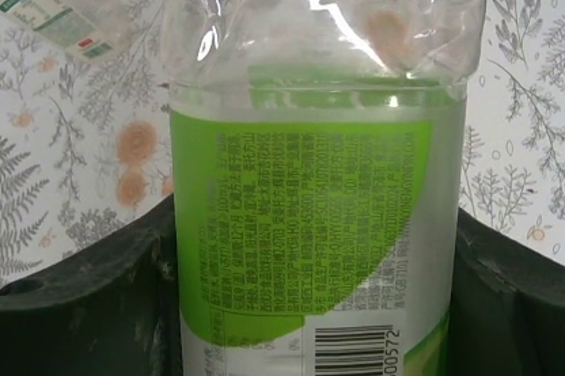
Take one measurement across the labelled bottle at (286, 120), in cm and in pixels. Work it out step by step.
Physical size ≈ 4.8 cm
Endpoints: (171, 120), (463, 120)
Size in pixels = 463 - 171 = 292 px
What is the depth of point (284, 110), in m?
0.08
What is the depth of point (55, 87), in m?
0.52
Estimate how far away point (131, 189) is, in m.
0.46
